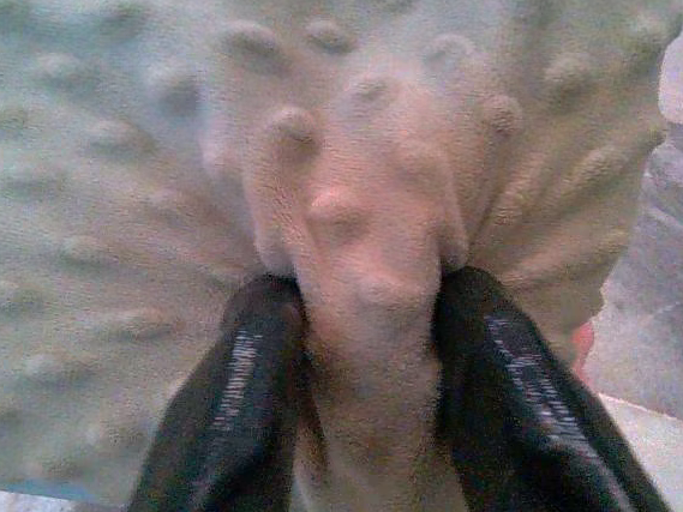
**Question:** Pixel (x=365, y=283) closer than pixel (x=646, y=110)?
**Answer:** Yes

**Question:** Pixel (x=35, y=506) closer than pixel (x=475, y=50)?
**Answer:** No

**Question:** Estimate the camera's range to pixel (x=180, y=297).
**Answer:** Around 10 centimetres

**Question:** Let me check the distance from pixel (x=646, y=110) to pixel (x=475, y=50).
**Answer:** Around 4 centimetres

**Question:** depth from camera for pixel (x=571, y=155)
**Answer:** Around 10 centimetres

